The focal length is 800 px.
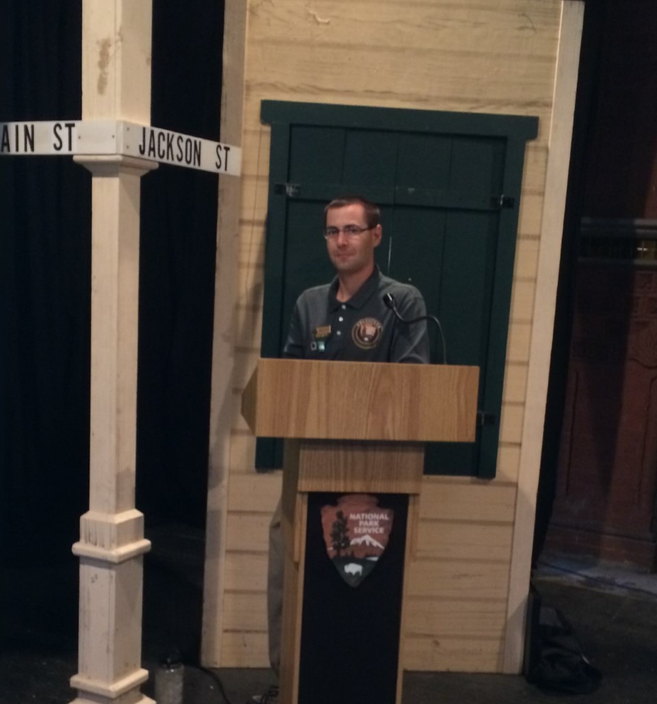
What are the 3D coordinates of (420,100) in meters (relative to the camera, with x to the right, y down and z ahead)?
(0.30, -0.82, 2.60)

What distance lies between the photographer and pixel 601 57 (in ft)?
11.2

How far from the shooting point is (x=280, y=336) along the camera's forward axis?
262 cm

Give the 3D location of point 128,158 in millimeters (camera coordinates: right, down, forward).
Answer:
(-469, -454, 1871)

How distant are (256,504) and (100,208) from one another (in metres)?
1.20

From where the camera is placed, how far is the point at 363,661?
2.05 metres

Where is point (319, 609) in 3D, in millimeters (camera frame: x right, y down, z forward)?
(-22, 651, 2020)

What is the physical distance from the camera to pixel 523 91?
2613 millimetres

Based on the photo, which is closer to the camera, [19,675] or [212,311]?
[19,675]

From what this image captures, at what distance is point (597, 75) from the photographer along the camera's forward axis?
3.28 m

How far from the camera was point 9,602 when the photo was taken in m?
3.23

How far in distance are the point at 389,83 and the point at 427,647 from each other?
1.92 metres

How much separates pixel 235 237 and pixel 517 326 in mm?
993

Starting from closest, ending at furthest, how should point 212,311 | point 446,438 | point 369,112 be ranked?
point 446,438 → point 369,112 → point 212,311

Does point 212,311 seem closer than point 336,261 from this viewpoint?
No

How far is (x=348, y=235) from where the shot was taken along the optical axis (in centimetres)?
211

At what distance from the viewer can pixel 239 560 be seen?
2.72 metres

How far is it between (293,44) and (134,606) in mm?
1755

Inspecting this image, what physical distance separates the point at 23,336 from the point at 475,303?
2.05m

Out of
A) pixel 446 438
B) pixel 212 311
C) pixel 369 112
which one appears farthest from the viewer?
pixel 212 311

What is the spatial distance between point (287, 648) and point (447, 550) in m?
0.86

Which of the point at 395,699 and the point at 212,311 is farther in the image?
the point at 212,311

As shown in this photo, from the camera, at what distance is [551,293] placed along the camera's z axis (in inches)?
105
